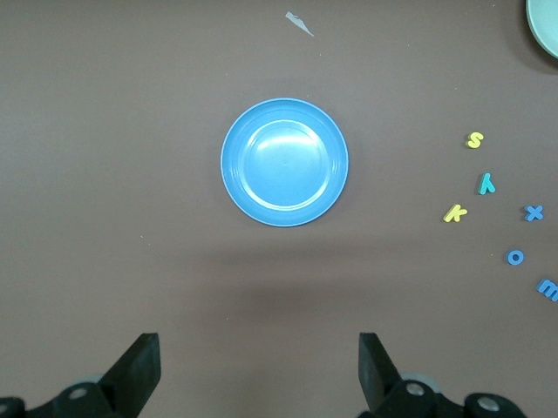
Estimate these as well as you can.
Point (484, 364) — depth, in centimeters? From where the picture was taken, point (484, 364) is about 57.1 centimeters away.
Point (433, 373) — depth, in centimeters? From where the picture was taken, point (433, 373) is about 57.5 centimeters away.
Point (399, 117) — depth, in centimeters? From where the picture was taken, point (399, 117) is about 53.0 centimeters away.
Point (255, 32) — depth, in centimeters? From where the picture was taken, point (255, 32) is about 52.2 centimeters away.
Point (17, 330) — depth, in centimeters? From where the picture was taken, point (17, 330) is about 59.2 centimeters away.
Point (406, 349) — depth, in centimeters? From where the picture was taken, point (406, 349) is about 57.2 centimeters away.
